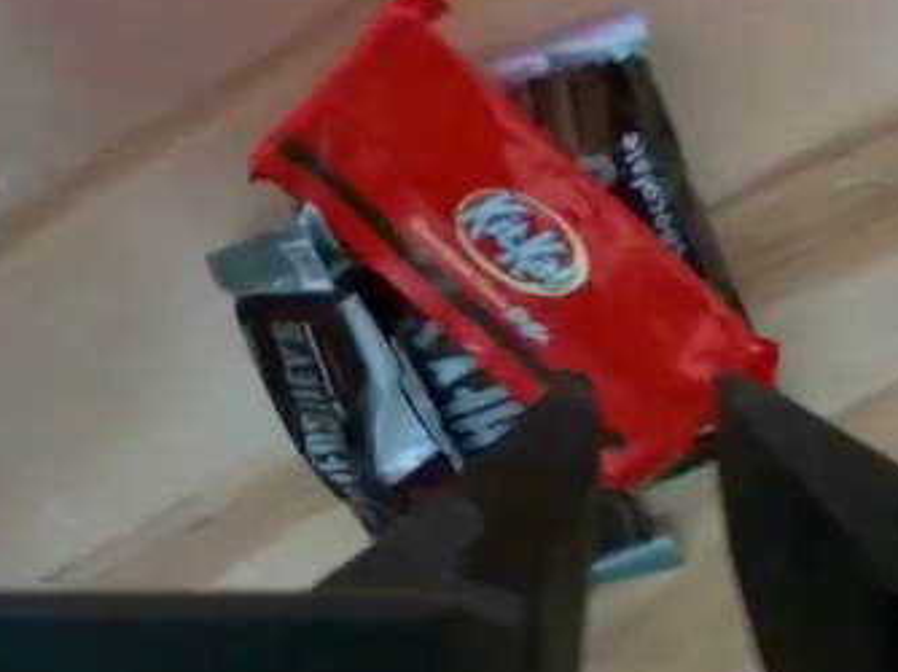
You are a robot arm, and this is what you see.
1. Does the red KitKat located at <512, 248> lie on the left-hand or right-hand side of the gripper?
left
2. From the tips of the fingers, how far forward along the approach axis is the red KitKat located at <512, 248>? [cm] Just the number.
1.7
